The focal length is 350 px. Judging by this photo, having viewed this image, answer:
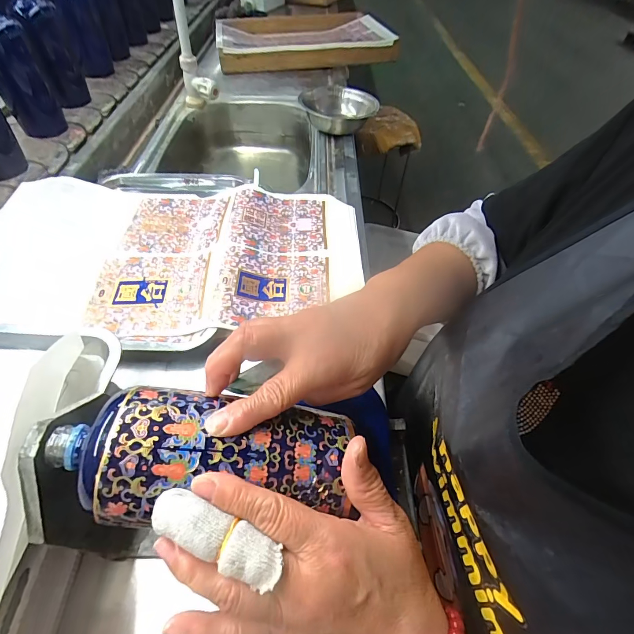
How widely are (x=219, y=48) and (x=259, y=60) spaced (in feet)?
0.61

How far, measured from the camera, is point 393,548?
195 mm

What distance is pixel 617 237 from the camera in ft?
0.63

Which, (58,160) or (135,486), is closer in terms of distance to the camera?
(135,486)

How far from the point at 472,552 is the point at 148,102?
109.3cm

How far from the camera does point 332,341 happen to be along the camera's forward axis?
0.23m

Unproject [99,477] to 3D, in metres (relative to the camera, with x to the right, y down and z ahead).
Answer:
(-0.117, 0.087, 0.191)

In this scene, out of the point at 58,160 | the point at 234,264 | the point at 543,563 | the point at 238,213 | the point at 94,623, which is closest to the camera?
the point at 543,563

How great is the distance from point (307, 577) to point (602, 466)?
15.0cm

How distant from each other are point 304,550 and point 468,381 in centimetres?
14.2

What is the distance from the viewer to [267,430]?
0.22 m

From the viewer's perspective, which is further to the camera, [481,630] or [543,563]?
[481,630]

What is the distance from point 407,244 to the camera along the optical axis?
3.936 ft

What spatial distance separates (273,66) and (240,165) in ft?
1.03

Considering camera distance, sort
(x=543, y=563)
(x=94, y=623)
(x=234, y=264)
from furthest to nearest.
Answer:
(x=234, y=264)
(x=94, y=623)
(x=543, y=563)

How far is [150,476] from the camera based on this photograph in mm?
195

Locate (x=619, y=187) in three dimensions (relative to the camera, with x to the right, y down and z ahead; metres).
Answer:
(0.174, -0.075, 0.204)

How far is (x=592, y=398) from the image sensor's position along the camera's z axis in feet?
0.56

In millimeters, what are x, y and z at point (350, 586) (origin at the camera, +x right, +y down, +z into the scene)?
(17, 136, 179)

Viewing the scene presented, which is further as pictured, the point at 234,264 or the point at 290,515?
the point at 234,264

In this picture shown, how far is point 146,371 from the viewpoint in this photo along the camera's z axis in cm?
41.4

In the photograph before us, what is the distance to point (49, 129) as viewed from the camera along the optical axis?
2.258 ft
